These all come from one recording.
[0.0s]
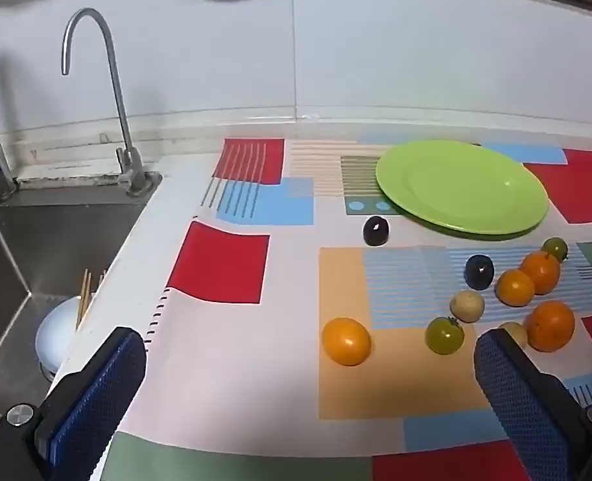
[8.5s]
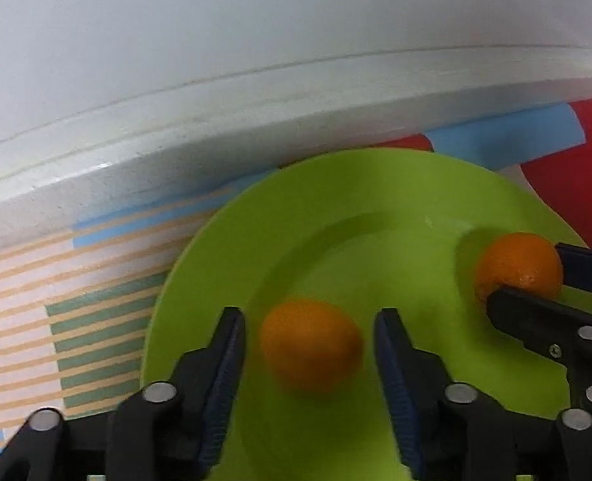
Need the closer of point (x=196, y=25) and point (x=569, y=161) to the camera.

Point (x=196, y=25).

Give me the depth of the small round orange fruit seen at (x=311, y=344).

Approx. 11.6 cm.

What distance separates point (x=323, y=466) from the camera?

Approx. 12.8 cm.

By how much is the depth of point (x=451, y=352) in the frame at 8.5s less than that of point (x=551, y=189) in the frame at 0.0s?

30.5 cm.

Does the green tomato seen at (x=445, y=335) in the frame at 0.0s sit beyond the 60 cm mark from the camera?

No.

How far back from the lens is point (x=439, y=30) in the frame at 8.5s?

Approx. 17.7 cm.

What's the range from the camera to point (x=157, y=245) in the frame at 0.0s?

Approx. 39.7 cm.

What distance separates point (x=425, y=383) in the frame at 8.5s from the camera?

Approx. 8.2 cm.

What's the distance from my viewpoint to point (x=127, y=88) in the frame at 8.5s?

Approx. 14.4 cm.

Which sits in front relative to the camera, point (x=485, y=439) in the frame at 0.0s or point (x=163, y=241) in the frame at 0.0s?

Point (x=485, y=439) in the frame at 0.0s.

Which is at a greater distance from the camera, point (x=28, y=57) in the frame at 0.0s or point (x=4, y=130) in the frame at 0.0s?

Point (x=4, y=130) in the frame at 0.0s.

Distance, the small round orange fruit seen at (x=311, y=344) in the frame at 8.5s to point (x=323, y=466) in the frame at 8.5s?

Approx. 5.3 cm.

